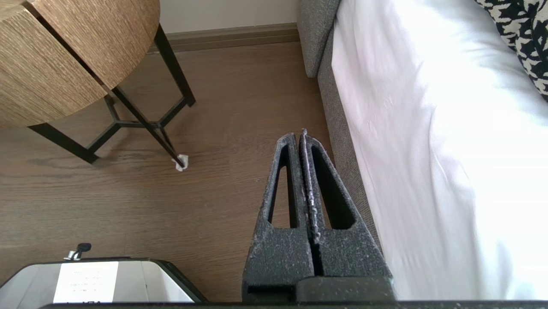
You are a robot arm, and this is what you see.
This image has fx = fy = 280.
Q1. Say which is nearer to the lens: the spot at (363, 167) or the spot at (542, 147).
A1. spot at (542, 147)

Q2. the depth at the spot at (103, 85), in cm?
A2. 43.2

Q3. What distance is the spot at (494, 165) from the camera at, in cm?
A3. 26.3

